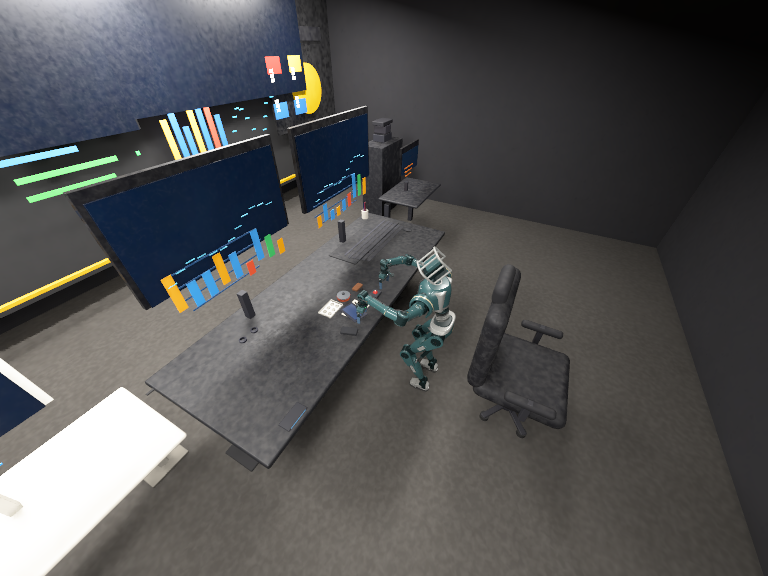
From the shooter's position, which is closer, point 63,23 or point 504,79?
point 63,23

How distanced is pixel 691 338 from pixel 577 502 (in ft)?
8.39

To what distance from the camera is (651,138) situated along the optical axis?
14.085 ft

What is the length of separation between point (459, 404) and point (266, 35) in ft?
18.02

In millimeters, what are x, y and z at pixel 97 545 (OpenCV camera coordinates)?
(-1935, 1739, 2021)

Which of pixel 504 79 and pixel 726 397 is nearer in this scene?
pixel 726 397

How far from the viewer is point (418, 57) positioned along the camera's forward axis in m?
5.07

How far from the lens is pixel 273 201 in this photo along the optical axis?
2.39 meters

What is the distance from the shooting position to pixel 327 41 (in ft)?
17.97

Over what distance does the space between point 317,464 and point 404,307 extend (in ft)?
6.61

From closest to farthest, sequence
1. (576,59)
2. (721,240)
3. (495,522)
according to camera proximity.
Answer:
(495,522) → (721,240) → (576,59)

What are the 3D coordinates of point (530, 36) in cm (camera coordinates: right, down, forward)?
(209.8, -360.1, 428.4)

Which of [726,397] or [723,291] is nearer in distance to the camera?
[726,397]

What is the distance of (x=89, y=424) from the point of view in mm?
1869

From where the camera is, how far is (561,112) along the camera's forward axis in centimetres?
459.8

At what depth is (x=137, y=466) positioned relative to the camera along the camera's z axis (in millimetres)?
1688

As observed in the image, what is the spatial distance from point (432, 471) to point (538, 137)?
5147mm

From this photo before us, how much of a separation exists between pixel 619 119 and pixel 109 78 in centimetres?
630.7

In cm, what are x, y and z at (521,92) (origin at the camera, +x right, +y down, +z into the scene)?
(215.4, -306.3, 468.8)

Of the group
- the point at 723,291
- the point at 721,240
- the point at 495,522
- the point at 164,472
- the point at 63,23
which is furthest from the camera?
the point at 721,240

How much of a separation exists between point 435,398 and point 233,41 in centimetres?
505.3

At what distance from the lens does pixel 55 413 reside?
272.4cm

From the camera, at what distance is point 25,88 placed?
2.54 meters
